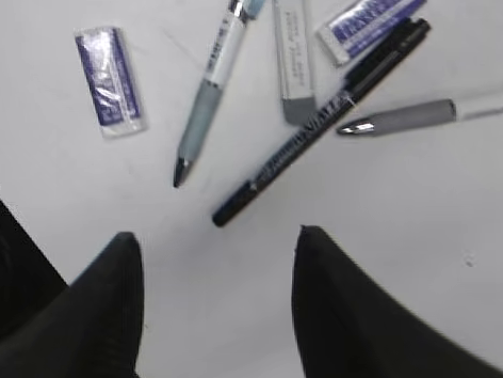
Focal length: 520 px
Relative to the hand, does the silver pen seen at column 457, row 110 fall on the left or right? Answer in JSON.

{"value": "right"}

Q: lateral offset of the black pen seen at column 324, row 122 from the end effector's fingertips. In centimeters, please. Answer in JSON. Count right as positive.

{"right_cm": 5.2}

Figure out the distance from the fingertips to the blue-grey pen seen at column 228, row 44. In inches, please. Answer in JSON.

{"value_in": 5.8}

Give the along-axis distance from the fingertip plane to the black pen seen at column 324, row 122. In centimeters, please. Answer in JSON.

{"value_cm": 13.2}

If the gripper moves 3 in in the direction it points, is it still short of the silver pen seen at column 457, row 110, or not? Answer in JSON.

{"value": true}

